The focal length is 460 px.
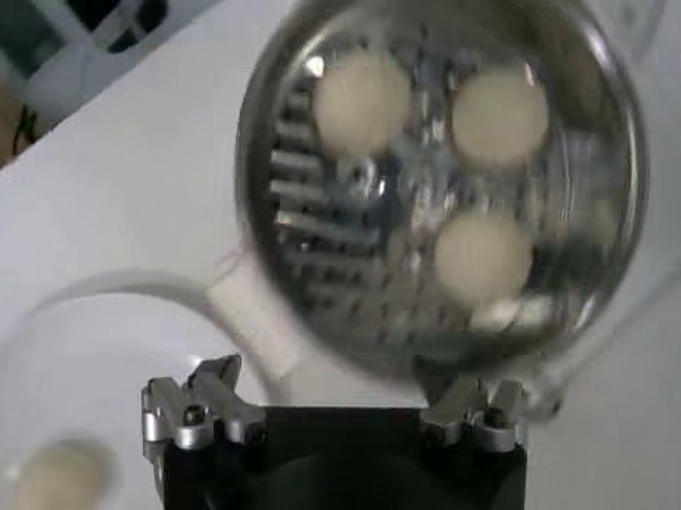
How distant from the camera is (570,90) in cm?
37.0

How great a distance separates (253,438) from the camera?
14.3 cm

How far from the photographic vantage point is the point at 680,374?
0.585m

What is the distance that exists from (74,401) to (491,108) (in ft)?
1.580

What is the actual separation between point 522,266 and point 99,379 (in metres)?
0.420

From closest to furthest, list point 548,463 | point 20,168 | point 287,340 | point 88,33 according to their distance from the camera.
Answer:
point 287,340 → point 20,168 → point 548,463 → point 88,33

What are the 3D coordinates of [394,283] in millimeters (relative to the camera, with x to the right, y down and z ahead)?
(43, 23, 371)

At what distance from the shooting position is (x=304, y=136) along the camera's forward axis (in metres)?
0.352

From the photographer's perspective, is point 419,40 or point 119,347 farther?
point 119,347

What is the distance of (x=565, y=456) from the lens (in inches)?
21.99

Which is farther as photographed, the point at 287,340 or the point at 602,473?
the point at 602,473

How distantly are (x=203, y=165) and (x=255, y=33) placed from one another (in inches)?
6.10

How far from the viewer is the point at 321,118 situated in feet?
1.123

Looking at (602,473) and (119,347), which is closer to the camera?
(119,347)

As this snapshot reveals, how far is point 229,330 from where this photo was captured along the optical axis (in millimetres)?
471

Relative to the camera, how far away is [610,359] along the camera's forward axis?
57.6 cm

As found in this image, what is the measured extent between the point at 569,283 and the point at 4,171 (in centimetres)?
52.6

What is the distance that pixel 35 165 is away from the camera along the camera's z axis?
0.441 metres

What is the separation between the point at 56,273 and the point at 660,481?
742mm

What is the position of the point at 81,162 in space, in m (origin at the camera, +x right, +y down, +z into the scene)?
(-0.269, -0.096, 0.450)

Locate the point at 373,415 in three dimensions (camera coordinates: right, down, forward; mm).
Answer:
(11, 56, 160)

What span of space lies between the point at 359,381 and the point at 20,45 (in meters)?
0.932

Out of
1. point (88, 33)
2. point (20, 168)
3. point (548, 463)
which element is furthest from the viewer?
point (88, 33)
